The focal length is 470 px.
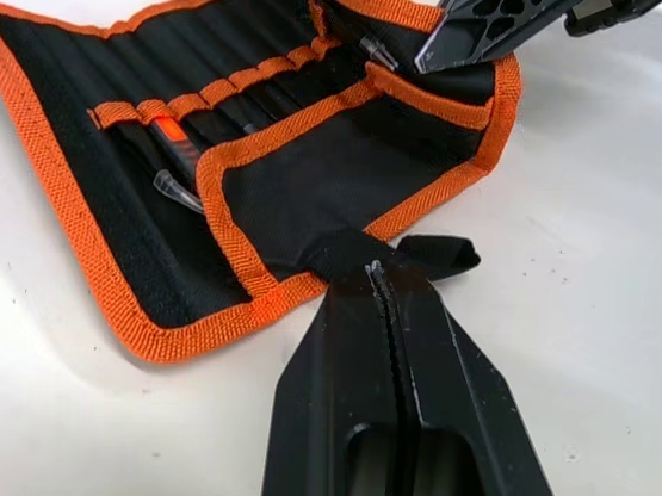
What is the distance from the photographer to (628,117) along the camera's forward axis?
0.21 meters

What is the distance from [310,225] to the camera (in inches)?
6.17

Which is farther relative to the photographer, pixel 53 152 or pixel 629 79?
pixel 629 79

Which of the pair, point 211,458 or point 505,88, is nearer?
point 211,458

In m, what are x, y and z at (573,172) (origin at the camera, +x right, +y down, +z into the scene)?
(0.100, -0.031, 0.190)

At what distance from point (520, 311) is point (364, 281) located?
88 mm

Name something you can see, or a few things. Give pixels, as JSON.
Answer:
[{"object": "black cord", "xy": [435, 254]}]

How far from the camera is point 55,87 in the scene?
0.17 meters

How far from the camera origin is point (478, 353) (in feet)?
0.23

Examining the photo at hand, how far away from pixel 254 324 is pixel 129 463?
4.8 centimetres

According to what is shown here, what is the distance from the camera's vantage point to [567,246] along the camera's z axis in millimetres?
168

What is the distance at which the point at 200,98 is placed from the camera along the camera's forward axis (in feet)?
0.60

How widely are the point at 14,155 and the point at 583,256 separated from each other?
0.708 ft

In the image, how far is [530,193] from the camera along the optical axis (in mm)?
181

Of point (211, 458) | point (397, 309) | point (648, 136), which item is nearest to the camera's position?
point (397, 309)

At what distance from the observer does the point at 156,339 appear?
134 mm

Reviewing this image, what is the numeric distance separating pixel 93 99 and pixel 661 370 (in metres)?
0.21

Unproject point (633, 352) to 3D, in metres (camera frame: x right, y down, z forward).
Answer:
(0.096, 0.033, 0.147)
